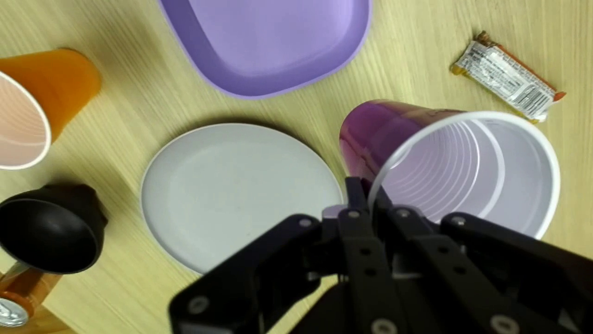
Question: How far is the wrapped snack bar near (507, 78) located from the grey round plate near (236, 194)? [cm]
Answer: 33.7 centimeters.

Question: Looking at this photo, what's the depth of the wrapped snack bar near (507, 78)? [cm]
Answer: 34.6 centimeters.

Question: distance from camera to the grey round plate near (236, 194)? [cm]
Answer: 44.6 centimeters.

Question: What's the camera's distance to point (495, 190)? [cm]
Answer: 18.6 centimeters.

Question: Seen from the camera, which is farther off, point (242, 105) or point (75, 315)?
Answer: Point (75, 315).

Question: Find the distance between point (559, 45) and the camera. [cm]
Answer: 35.4 centimeters.

